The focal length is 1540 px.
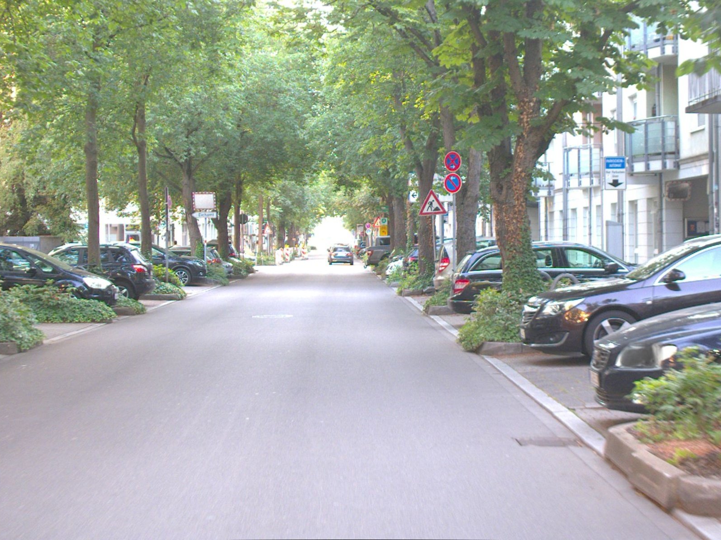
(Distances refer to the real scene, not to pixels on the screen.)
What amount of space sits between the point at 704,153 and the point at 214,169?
28.6 meters

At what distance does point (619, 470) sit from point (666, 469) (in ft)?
4.72

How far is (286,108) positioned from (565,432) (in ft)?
163

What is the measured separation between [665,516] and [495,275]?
60.2 feet

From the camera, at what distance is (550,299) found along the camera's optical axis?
1860cm

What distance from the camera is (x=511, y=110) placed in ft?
71.7

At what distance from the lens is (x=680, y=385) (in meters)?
10.5

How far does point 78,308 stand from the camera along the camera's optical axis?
102ft

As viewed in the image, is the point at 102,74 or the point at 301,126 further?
the point at 301,126

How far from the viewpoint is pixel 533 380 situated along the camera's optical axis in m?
16.9

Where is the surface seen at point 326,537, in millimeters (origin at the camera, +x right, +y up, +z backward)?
(-180, -1390, -8064)

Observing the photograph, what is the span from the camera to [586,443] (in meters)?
12.1

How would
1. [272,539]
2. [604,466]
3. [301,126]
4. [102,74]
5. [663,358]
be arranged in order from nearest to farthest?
1. [272,539]
2. [604,466]
3. [663,358]
4. [102,74]
5. [301,126]

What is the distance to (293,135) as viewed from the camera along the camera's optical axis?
61.0m

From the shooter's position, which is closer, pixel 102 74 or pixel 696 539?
pixel 696 539

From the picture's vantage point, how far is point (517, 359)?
19672mm

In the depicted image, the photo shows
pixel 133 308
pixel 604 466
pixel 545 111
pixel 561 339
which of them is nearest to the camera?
pixel 604 466

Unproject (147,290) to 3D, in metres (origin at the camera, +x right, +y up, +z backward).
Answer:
(-5.56, -0.52, -40.31)

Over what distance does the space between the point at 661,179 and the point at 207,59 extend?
12.4 m

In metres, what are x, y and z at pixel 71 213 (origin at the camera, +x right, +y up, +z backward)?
(-13.77, 2.67, -73.41)

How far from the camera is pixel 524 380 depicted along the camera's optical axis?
56.2 feet

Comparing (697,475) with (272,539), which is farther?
(697,475)

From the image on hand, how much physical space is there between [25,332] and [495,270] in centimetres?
868
